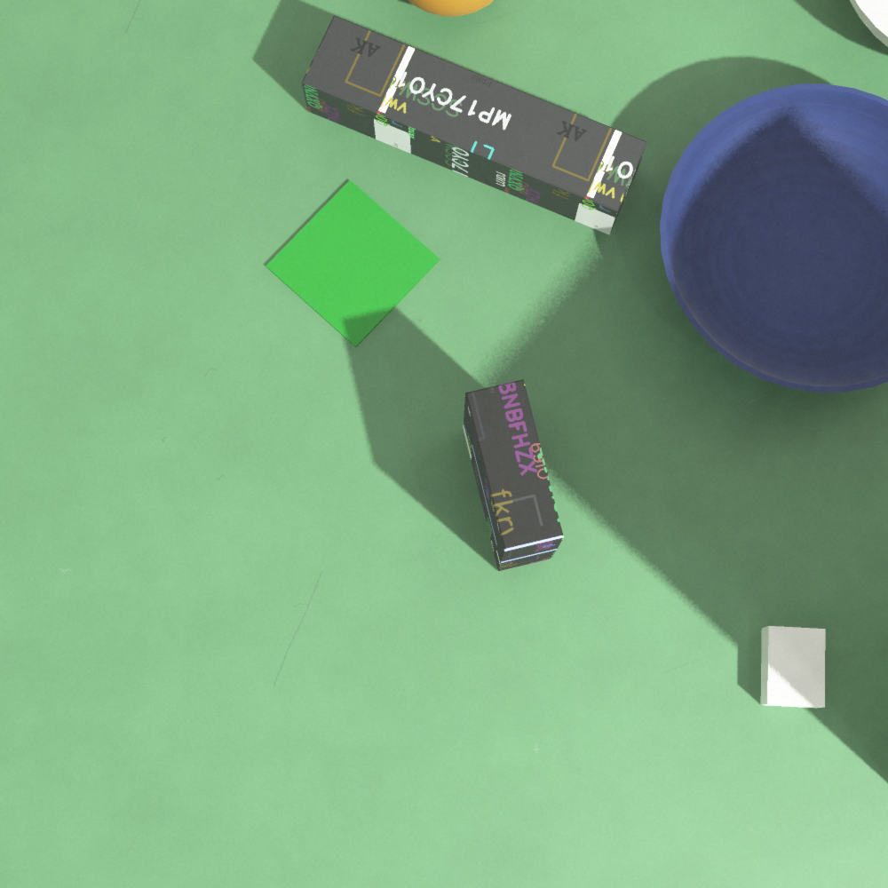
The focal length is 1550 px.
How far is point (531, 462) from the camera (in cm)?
73.0
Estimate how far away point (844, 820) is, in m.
0.782
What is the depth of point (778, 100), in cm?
81.3
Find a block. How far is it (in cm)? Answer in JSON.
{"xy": [793, 667], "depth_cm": 77.9}
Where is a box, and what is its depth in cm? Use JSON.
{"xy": [471, 124], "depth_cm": 81.1}
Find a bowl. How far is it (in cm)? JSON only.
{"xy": [787, 236], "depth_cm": 83.6}
